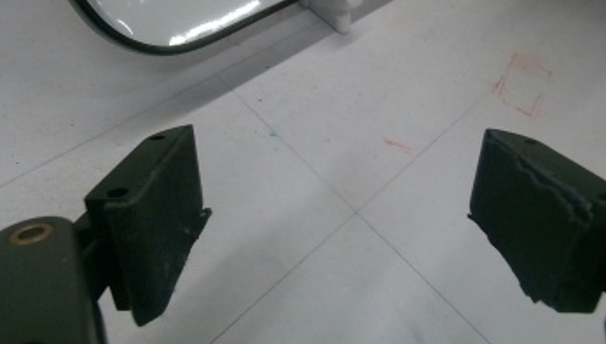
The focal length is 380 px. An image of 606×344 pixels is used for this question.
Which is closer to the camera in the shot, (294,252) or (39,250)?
(39,250)

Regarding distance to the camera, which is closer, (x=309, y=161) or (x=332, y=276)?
(x=332, y=276)

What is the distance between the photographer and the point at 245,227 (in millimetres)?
146

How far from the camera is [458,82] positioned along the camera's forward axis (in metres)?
0.21

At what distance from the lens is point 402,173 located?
17.0 cm

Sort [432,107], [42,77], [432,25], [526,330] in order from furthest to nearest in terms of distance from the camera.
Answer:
[432,25]
[432,107]
[42,77]
[526,330]

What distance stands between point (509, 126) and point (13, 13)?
0.25m

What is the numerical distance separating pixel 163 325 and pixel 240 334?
0.083 feet

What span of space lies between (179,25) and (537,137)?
18.0 cm

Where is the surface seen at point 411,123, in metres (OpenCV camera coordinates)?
(0.053, -0.024, 0.186)

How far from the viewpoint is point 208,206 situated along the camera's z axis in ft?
0.49

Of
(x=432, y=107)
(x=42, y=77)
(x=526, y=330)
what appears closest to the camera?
(x=526, y=330)

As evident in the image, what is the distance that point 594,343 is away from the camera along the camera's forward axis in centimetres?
14.2

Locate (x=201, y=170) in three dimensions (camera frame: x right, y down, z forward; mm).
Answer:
(-41, -1, 156)

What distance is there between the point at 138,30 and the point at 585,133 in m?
0.22

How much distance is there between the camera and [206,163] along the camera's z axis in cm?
15.9

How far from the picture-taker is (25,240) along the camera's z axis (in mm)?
69

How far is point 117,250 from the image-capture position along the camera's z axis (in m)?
0.07

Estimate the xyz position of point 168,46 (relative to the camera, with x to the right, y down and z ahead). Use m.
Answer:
(-0.052, -0.048, 0.149)

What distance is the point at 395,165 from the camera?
172 millimetres

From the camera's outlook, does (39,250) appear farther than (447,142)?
No

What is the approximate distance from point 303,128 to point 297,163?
0.76 inches

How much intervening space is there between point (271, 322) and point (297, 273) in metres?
0.02
